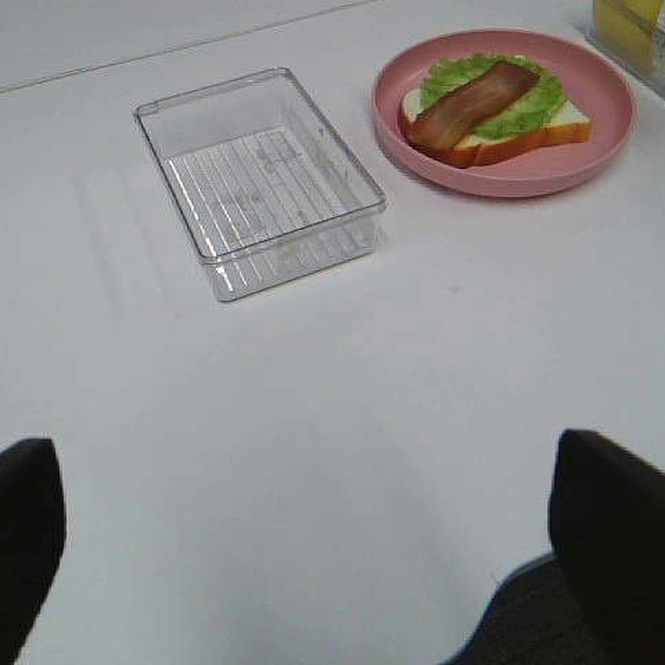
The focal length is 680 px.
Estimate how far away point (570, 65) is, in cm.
60.1
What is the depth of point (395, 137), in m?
0.528
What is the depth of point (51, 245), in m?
0.516
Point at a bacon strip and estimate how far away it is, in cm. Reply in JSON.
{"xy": [448, 121], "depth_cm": 54.1}
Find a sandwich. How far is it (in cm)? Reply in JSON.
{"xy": [484, 110], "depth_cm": 54.8}
